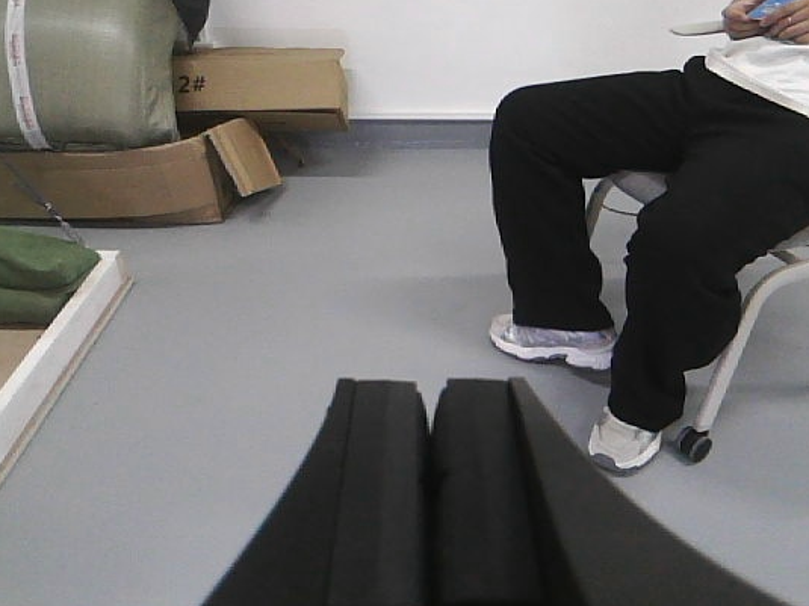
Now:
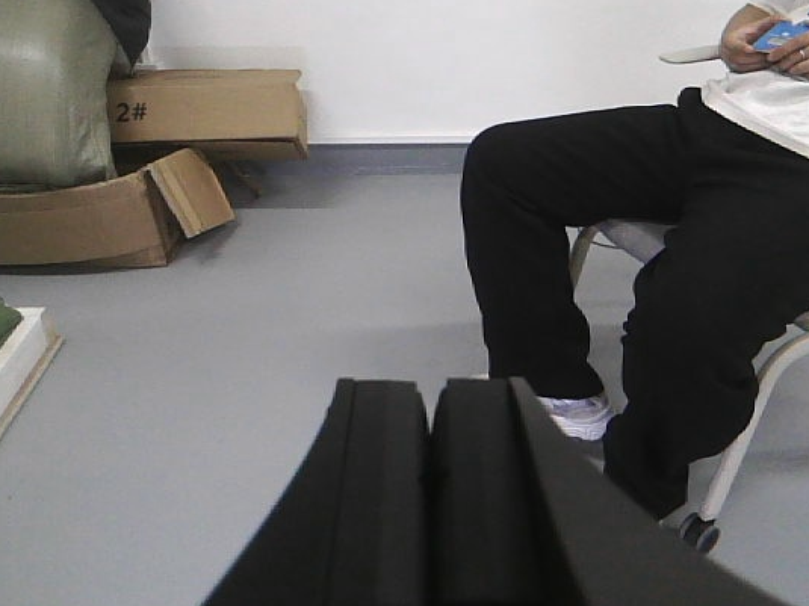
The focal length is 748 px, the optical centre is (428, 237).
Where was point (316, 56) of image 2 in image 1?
[358, 36]
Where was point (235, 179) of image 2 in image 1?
[281, 149]
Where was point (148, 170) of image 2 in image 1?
[208, 134]
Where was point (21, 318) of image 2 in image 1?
[100, 258]
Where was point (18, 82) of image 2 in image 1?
[97, 52]
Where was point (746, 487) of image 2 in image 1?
[739, 412]
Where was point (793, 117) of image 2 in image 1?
[780, 75]
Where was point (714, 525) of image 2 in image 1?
[707, 435]
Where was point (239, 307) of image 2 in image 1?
[288, 258]
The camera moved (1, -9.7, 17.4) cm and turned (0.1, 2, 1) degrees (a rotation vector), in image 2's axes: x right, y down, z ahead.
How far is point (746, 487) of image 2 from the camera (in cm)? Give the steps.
Match in image 1: (739, 412)
Lens distortion: small
With the camera's turn undone = (739, 412) rotated by (-0.1, -2, -1) degrees = (712, 406)
Shift in y = 406 − 487 = -81 px
Pixels from centre = 406 − 237 = 169 px
Depth = (focal length × move down − pixels from centre × move ahead) / shift = (748 × (-9.7) − 169 × 17.4) / (-81) = (-7255.6 − 2940.6) / (-81) = -10196.2 / (-81) = 125.9 cm
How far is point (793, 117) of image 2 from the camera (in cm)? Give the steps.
Match in image 1: (780, 75)
Lens distortion: small
With the camera's turn undone = (780, 75) rotated by (-0.1, -2, -1) degrees = (746, 73)
Shift in x = 746 − 793 = -47 px
Pixels from centre = 746 − 428 = 318 px
Depth = (focal length × move right − pixels from centre × move ahead) / shift = (748 × 1 − 318 × 17.4) / (-47) = (748 − 5533.2) / (-47) = -4785.2 / (-47) = 101.8 cm
